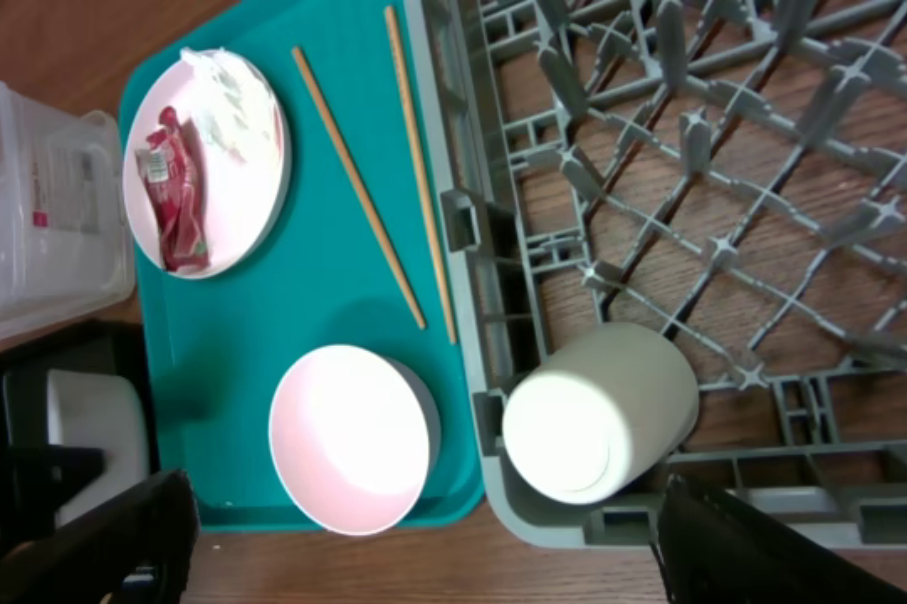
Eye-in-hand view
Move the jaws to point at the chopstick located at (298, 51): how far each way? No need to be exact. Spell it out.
Ten centimetres left, seven centimetres up
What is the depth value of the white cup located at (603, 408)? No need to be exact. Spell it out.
Twenty-one centimetres
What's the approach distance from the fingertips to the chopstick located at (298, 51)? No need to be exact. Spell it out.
Thirty-nine centimetres
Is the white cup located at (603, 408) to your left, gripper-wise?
No
